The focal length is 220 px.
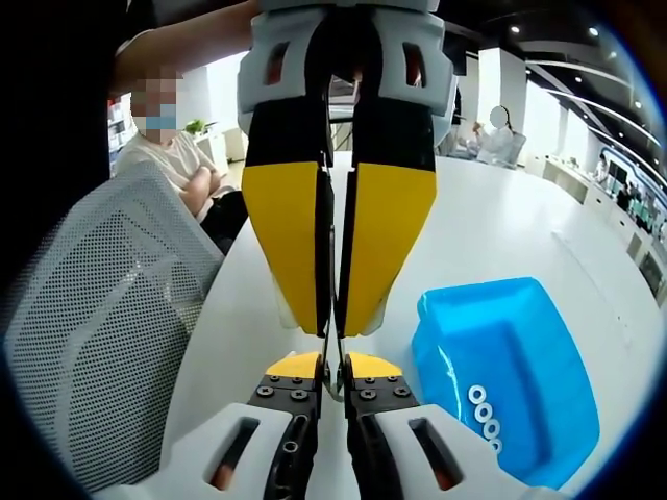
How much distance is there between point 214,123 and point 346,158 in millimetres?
4184

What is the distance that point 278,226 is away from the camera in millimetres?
52

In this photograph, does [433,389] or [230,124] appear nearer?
[433,389]

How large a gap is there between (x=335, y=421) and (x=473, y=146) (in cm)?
280.2

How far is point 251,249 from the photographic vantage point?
259mm

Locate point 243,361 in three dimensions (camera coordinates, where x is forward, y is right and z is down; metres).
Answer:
(0.146, -0.073, 0.084)

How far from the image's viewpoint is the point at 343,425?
11.0 centimetres

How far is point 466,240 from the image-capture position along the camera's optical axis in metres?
0.260

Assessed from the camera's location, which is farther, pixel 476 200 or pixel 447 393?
pixel 476 200

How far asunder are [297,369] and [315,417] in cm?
3.0

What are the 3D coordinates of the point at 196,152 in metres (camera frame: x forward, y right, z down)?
(0.677, -0.557, -0.403)

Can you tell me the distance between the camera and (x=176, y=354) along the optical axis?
0.513ft

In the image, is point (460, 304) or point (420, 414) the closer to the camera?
point (420, 414)

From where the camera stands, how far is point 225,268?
23.3cm

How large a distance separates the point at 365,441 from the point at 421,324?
0.100 metres

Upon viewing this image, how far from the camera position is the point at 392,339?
0.529 ft

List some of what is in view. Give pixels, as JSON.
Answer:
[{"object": "thin metal tweezers", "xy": [340, 350]}]

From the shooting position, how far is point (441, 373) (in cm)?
9.9
